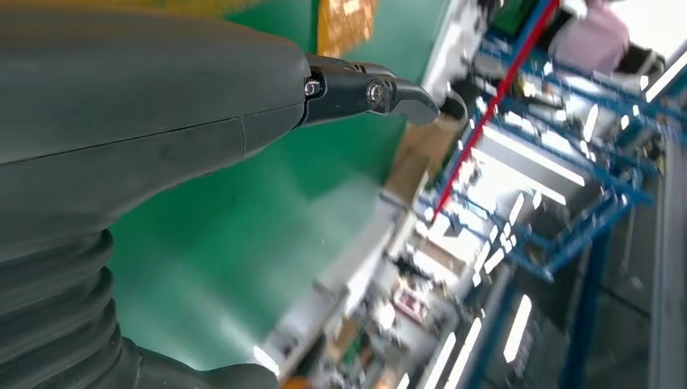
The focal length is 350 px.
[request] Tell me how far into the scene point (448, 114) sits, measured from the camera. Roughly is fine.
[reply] Around 988 millimetres.
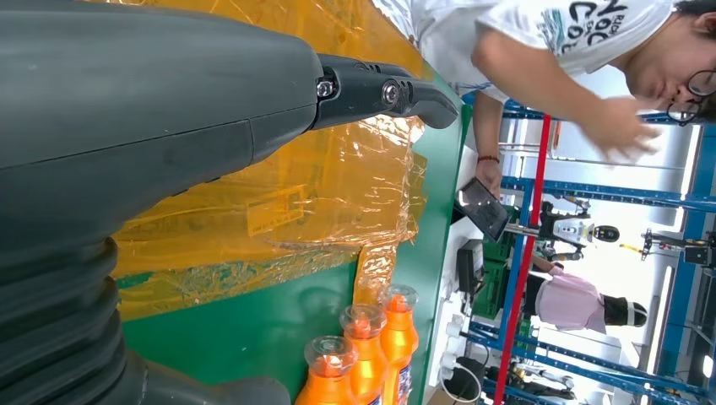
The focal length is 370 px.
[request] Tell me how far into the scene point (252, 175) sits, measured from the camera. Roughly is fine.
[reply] Around 321 millimetres.
